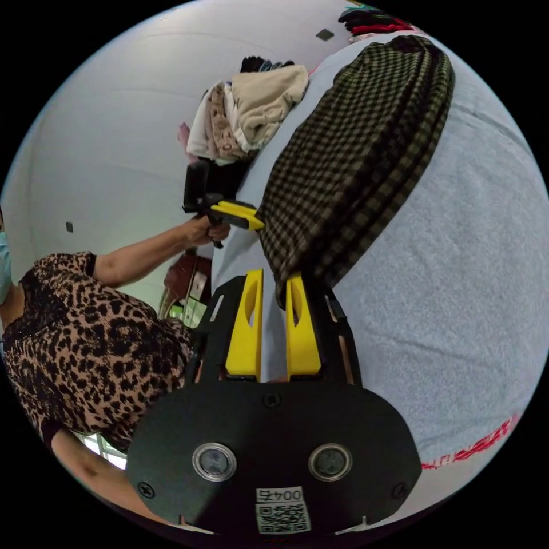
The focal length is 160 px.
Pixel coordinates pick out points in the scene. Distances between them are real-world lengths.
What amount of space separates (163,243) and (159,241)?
13mm

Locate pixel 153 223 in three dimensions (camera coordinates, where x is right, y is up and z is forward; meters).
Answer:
(-0.992, 0.455, 1.034)

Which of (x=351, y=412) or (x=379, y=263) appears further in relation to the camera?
(x=379, y=263)

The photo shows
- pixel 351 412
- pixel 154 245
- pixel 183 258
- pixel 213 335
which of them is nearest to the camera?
pixel 351 412

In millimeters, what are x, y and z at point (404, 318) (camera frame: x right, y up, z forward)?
(89, -27, 87)

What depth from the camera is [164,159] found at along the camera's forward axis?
74.9 cm

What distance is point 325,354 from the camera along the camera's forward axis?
0.065m

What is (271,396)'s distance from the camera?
46 mm

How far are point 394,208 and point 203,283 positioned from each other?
1.418 m

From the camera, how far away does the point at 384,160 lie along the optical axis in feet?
0.297

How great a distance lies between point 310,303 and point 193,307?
5.366 feet

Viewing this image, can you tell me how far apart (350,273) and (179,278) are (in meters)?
1.523

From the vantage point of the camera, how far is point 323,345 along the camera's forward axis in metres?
0.068

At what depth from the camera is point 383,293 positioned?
10.4 centimetres

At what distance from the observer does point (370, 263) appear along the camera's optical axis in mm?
118

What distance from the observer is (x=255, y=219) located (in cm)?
28.0

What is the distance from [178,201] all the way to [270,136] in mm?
895

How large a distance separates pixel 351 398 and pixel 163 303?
192.5 centimetres

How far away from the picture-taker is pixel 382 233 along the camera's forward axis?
0.368 feet

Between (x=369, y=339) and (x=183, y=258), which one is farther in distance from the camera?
(x=183, y=258)

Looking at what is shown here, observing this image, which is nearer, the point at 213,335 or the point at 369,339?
the point at 213,335

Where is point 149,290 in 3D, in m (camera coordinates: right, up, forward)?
(-1.386, -0.131, 1.441)

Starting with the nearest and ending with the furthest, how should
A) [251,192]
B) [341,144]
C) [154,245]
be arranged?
1. [341,144]
2. [154,245]
3. [251,192]
